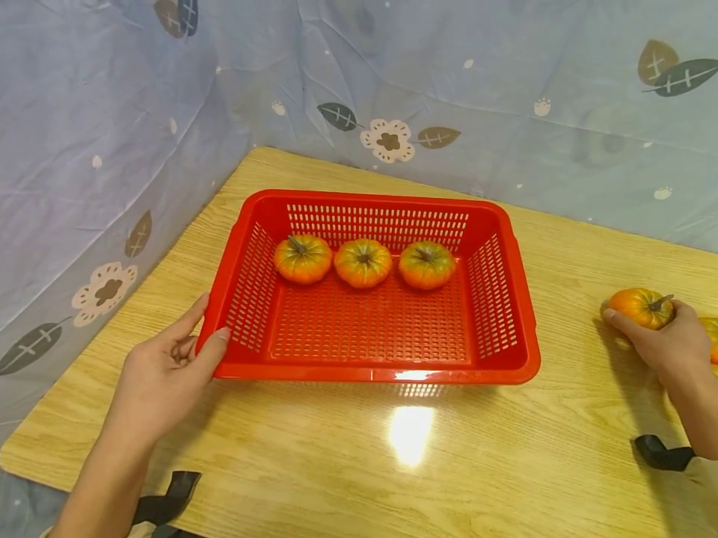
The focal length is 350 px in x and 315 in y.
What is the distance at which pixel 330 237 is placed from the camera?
50.4 centimetres

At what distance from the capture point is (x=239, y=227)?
0.439 metres

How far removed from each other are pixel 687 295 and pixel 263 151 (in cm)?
75.6

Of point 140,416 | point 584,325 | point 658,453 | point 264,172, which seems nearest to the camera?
point 140,416

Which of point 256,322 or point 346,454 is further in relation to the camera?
point 256,322

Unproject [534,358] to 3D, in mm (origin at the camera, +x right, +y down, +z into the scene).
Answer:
(181, 103, 344)

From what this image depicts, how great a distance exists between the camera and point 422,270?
46.3 centimetres

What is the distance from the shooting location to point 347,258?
473 millimetres

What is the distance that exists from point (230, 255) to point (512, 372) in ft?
1.104

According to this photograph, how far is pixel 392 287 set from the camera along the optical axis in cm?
49.9

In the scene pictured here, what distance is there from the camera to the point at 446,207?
0.465 m

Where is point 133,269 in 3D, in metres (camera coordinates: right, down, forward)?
(-0.286, 0.000, 0.478)

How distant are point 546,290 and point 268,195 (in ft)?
1.390

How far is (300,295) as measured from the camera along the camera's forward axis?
0.501m

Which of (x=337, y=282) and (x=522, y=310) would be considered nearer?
(x=522, y=310)

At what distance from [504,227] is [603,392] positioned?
0.268 m

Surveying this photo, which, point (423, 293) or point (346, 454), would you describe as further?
point (423, 293)

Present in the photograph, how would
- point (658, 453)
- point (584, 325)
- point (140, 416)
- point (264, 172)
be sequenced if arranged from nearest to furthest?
1. point (140, 416)
2. point (658, 453)
3. point (584, 325)
4. point (264, 172)

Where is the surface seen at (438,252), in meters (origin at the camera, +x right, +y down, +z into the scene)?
(0.111, -0.026, 0.474)

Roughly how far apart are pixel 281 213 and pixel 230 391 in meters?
0.255

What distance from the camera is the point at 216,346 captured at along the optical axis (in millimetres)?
346

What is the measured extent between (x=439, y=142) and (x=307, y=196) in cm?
23.9

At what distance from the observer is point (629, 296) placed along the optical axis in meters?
0.447
